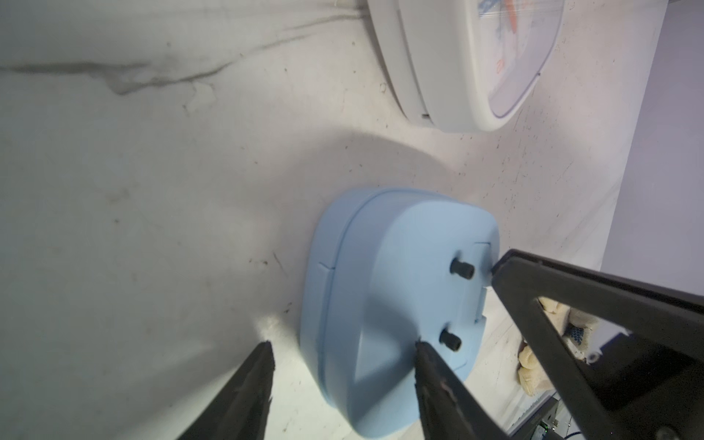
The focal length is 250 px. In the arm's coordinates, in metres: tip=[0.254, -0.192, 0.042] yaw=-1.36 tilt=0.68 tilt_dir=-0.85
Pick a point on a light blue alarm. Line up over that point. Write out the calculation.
Light blue alarm: at (385, 297)
Going straight down, the gripper lands at: (346, 356)
Gap right in the image ≈ 0.005 m
Gap up in the image ≈ 0.028 m
Image right, in the arm's axes = (cos(yaw), sin(yaw)) = (cos(-1.36), sin(-1.36)) = (0.209, -0.978)
Image up, in the arm's axes = (-sin(yaw), cos(yaw)) = (0.978, 0.209)
Move = gap right × image right + gap up × image up = 0.005 × (0.209, -0.978) + 0.028 × (0.978, 0.209) = (0.028, 0.001) m
New position = tip + move = (0.254, -0.192) + (0.028, 0.001) = (0.282, -0.191) m
Length of the move = √(0.028² + 0.001²) = 0.028 m
Lined up already (within 0.02 m)? 0.028 ≥ 0.02, so no
